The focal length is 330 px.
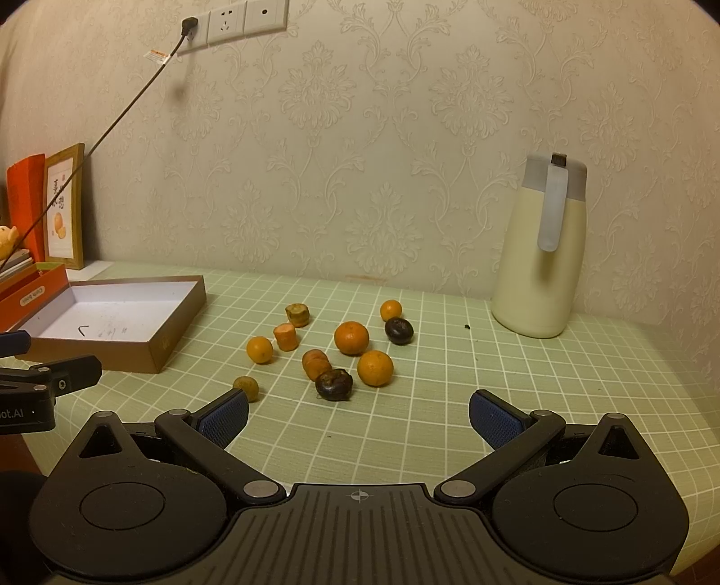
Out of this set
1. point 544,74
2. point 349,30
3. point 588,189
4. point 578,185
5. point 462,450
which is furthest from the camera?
point 588,189

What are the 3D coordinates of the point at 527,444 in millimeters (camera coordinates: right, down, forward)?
(42, 34, 73)

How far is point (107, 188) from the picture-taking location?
67.2cm

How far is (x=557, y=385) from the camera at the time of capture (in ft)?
1.228

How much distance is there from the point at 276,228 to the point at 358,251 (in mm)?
173

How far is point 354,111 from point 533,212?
343mm

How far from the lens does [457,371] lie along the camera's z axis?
0.405 metres

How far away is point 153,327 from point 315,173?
389mm

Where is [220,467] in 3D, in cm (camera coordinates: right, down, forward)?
(-3.1, 3.4, 6.4)

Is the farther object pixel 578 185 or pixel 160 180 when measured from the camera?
pixel 160 180

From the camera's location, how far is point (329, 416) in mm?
332

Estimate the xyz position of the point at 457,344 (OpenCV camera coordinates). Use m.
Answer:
(0.138, 0.046, 0.461)

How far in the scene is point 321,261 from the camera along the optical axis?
654mm

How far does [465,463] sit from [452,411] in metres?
0.071

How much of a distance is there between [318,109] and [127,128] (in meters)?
0.511

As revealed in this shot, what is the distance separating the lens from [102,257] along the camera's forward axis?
2.531ft

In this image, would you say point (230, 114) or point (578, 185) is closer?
point (578, 185)

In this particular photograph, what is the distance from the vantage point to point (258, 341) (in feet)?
1.304

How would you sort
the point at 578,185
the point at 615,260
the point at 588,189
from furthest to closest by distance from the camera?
the point at 615,260 → the point at 588,189 → the point at 578,185

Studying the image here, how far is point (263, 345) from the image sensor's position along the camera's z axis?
396 mm

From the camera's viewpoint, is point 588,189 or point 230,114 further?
point 230,114

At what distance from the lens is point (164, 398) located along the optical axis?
327 mm

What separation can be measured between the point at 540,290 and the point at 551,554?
47.1cm
